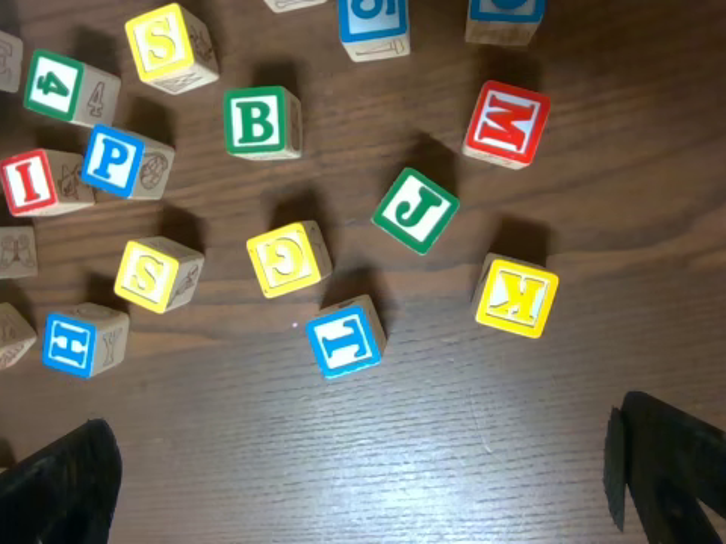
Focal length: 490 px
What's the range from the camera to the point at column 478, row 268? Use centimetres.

25.2

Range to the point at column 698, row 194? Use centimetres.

23.3

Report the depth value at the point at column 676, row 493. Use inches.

3.2

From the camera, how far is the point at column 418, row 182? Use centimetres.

22.2

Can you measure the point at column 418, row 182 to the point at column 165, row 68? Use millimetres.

133

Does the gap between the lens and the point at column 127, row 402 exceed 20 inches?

No

